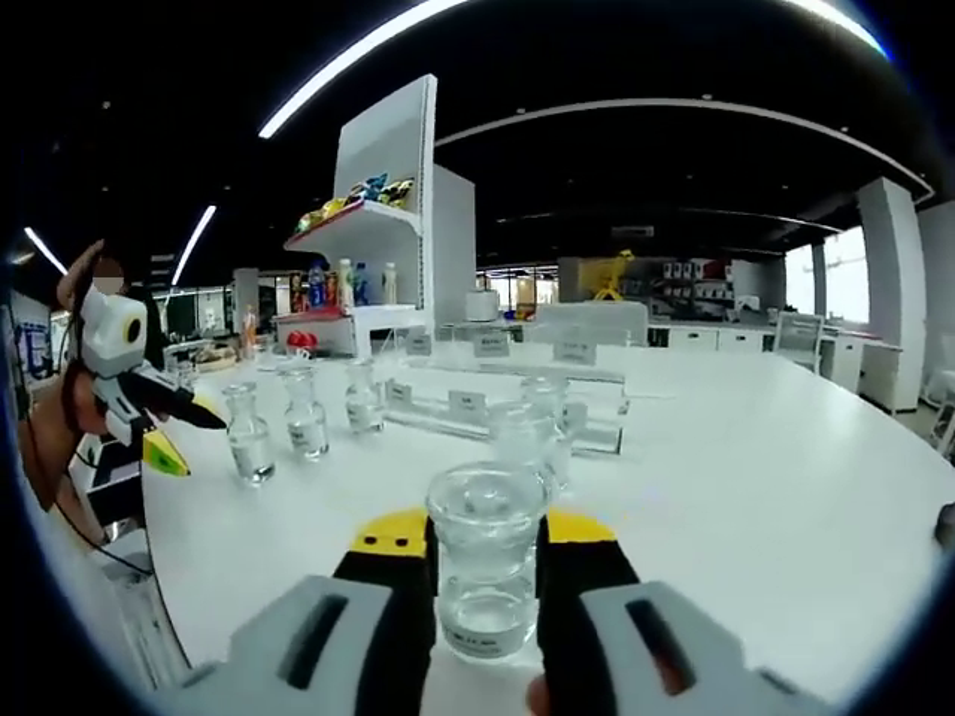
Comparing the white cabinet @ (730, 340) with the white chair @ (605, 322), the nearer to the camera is the white chair.
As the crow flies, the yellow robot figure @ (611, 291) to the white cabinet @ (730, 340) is 108.1cm.
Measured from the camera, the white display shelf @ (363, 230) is 114.0cm away.
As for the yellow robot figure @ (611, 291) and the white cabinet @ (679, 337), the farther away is the yellow robot figure.
